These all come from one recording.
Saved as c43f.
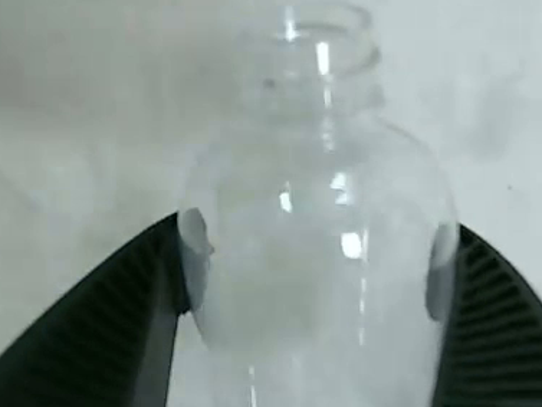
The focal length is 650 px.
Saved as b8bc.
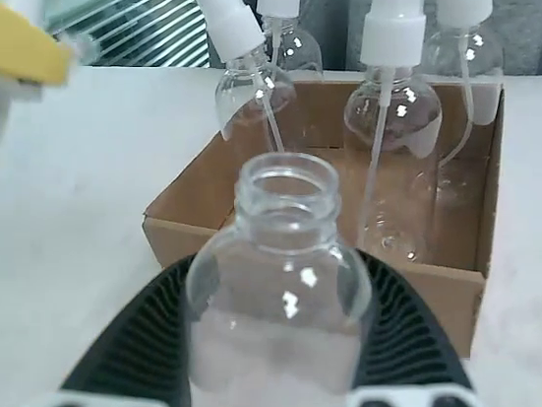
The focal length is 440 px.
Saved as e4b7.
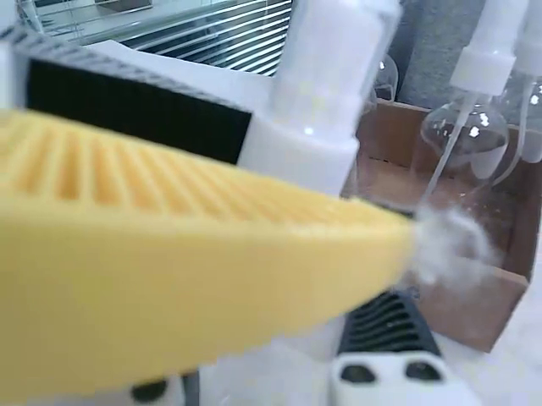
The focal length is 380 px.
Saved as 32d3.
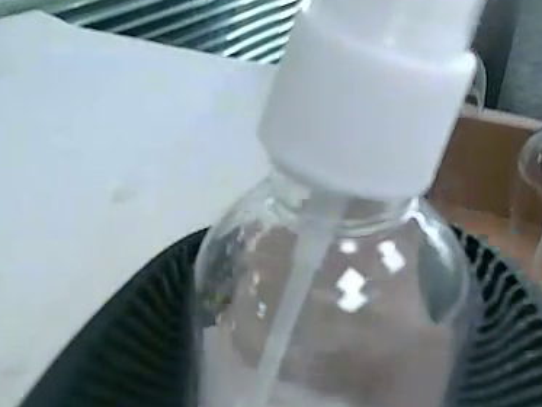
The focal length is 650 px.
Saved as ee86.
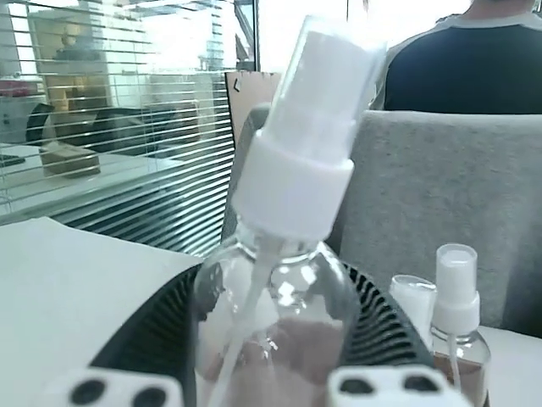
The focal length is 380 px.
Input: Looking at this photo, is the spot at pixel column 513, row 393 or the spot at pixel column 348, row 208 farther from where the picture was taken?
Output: spot at pixel column 348, row 208
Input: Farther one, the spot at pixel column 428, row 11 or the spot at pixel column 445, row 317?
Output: spot at pixel column 428, row 11
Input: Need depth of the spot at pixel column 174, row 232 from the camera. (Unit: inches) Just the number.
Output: 41.7
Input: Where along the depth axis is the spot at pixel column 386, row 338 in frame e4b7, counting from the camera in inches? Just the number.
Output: 3.5
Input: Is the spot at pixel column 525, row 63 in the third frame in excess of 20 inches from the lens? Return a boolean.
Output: False
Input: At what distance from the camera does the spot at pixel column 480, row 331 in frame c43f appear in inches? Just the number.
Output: 4.1
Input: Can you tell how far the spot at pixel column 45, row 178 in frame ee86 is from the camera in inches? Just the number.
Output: 30.3
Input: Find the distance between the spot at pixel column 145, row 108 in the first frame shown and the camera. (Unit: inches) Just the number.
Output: 5.5
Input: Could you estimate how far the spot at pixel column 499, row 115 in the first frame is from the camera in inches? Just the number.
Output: 5.5
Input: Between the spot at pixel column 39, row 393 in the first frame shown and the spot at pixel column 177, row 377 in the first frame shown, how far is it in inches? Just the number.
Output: 3.8
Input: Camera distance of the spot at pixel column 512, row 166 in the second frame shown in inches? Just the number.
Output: 12.3
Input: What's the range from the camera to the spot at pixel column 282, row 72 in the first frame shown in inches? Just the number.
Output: 5.3
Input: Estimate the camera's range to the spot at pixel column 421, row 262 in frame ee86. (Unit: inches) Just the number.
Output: 14.8
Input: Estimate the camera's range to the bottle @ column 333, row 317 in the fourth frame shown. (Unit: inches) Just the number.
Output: 3.9
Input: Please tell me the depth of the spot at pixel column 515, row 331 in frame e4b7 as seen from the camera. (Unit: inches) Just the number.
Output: 8.5
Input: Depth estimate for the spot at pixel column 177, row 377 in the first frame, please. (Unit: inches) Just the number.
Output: 7.1
